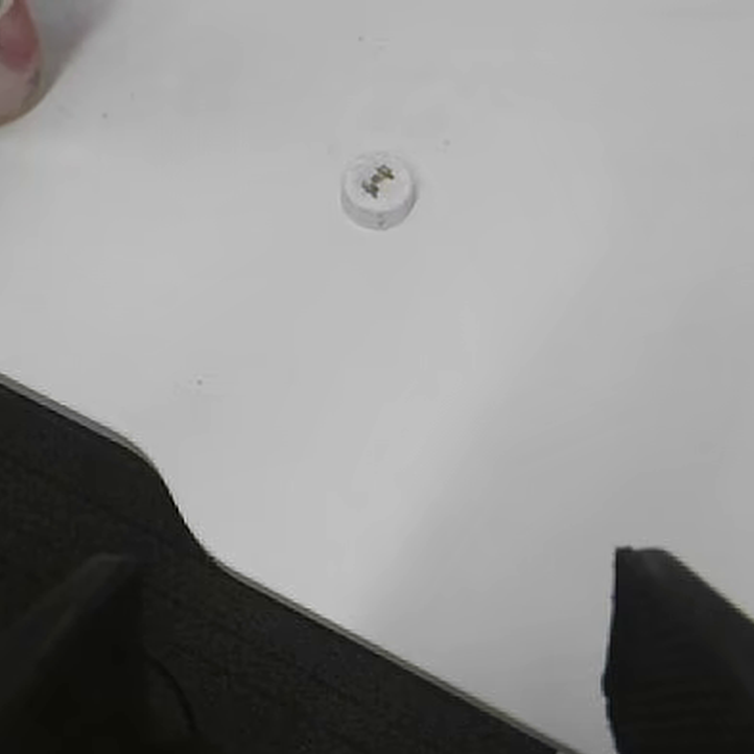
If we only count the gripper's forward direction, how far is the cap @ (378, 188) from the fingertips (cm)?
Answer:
28.6 centimetres.
